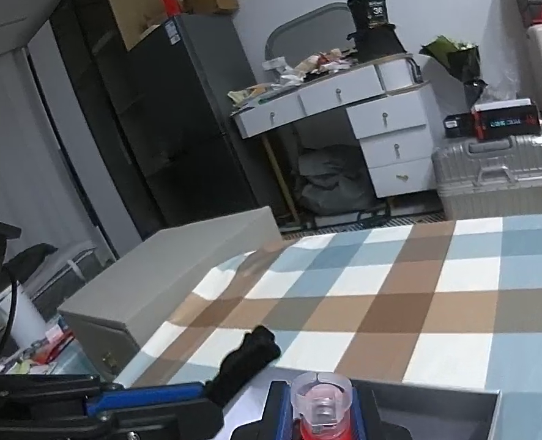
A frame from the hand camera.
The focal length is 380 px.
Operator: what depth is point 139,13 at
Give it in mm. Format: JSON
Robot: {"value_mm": 2221}
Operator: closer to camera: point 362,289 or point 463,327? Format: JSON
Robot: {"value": "point 463,327"}
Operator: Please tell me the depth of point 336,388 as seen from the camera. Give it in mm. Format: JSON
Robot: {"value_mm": 108}
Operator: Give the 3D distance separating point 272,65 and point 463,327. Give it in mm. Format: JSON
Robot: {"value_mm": 1833}
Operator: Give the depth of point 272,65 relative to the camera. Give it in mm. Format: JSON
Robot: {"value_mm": 1863}
